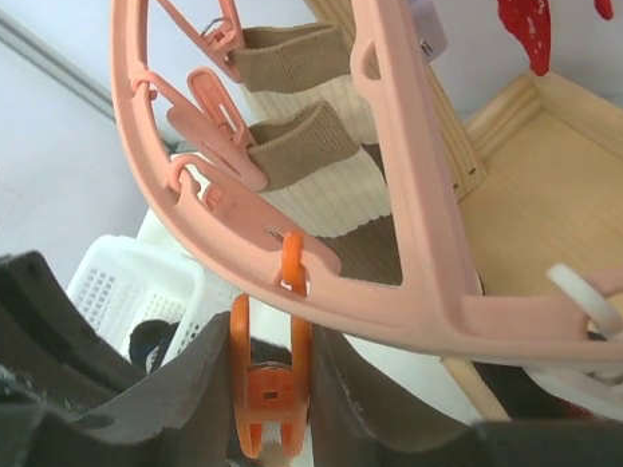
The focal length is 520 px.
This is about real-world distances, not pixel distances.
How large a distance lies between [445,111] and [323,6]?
154mm

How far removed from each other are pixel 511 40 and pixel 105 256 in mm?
552

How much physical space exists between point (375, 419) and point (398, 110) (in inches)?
2.25

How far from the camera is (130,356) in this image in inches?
26.22

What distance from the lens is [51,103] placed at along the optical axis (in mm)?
780

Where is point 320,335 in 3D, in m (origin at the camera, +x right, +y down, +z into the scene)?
(0.002, 0.023, 0.120)

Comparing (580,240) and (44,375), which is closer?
(44,375)

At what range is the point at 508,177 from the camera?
513mm

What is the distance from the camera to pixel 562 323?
0.288 ft

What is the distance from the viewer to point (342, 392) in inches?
3.41

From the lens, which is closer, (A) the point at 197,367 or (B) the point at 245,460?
(A) the point at 197,367

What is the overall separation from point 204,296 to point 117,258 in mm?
234

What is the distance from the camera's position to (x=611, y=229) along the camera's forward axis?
441 mm

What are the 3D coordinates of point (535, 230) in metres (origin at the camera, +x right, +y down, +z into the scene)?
(0.196, -0.002, 0.475)

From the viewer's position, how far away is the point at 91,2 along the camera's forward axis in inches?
24.67

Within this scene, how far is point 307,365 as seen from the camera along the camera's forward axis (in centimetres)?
12.2

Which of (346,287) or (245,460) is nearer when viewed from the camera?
(346,287)

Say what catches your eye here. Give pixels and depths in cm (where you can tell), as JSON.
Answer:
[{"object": "pink ring hanger", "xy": [406, 177]}, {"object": "white basket", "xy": [131, 291], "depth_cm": 74.3}, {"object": "orange clip", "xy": [273, 392], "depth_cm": 12.3}]
